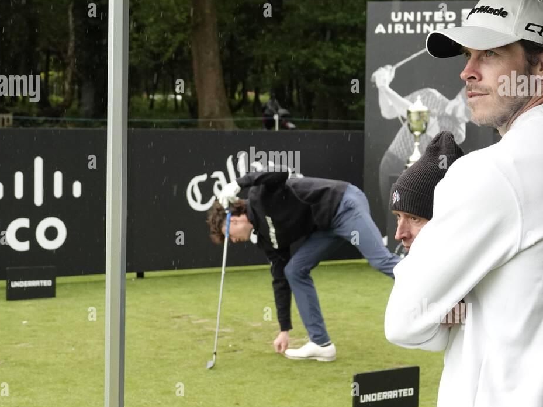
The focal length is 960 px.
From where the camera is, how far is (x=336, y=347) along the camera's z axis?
8.36 meters

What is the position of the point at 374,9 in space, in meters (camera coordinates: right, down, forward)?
(1.41, -2.66, 13.05)

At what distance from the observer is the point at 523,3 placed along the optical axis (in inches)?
96.3

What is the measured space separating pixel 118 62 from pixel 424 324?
1973 millimetres

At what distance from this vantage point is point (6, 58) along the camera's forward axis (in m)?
31.2

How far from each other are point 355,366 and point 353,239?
104cm

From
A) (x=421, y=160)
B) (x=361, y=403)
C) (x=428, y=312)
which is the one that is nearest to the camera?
(x=428, y=312)

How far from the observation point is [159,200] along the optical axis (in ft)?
38.1

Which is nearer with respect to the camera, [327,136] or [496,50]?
[496,50]

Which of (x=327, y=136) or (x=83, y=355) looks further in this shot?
(x=327, y=136)

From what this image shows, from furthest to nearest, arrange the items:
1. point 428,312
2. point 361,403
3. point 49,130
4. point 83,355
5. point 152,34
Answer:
1. point 152,34
2. point 49,130
3. point 83,355
4. point 361,403
5. point 428,312

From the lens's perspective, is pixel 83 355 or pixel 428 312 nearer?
pixel 428 312

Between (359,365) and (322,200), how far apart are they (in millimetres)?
1379

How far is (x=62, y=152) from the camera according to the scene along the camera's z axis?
35.7 feet

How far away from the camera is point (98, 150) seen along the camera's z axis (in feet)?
36.5

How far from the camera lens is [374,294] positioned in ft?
35.8

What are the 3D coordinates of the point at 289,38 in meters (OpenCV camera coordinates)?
(0.62, -5.65, 32.77)

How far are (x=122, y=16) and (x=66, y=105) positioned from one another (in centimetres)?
2864

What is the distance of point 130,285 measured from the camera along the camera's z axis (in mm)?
11103

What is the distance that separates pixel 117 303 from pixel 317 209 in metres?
4.21

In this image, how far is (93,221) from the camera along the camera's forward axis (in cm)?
1115

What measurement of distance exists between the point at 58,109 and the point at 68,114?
0.58 meters

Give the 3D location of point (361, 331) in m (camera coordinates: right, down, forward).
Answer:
(0.85, 1.21, 9.02)
